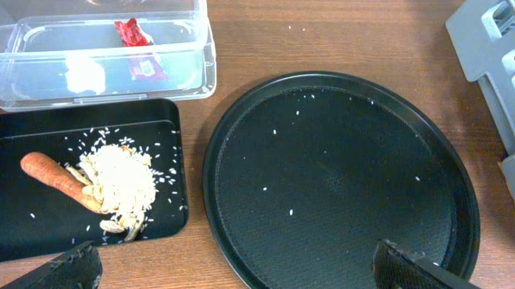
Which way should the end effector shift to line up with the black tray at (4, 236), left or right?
Left
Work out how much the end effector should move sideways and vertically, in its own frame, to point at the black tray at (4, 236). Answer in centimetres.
Left by 27.5 centimetres, down by 15.7 centimetres
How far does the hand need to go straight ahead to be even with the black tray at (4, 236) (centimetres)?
18.1 centimetres
